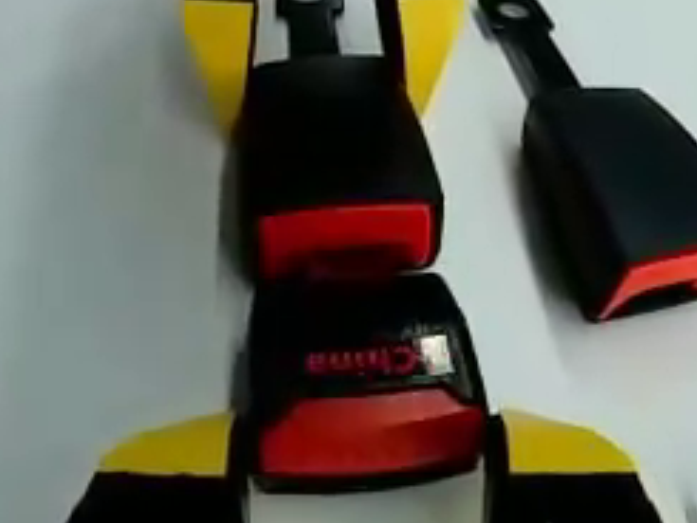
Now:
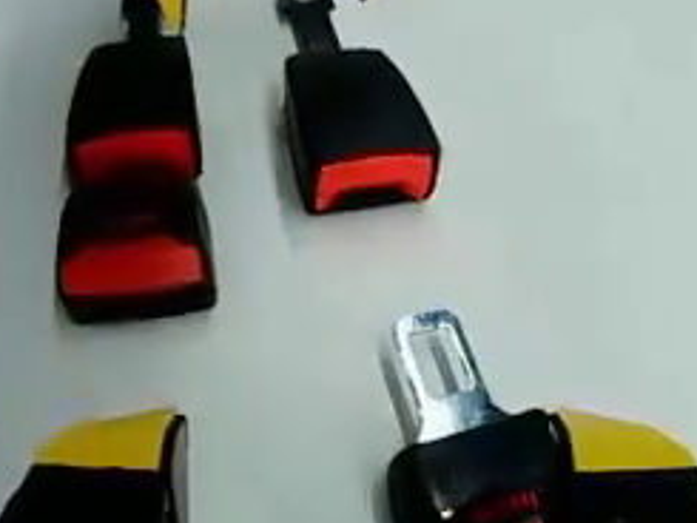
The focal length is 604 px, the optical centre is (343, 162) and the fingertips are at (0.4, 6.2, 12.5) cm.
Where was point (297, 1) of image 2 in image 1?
[505, 16]
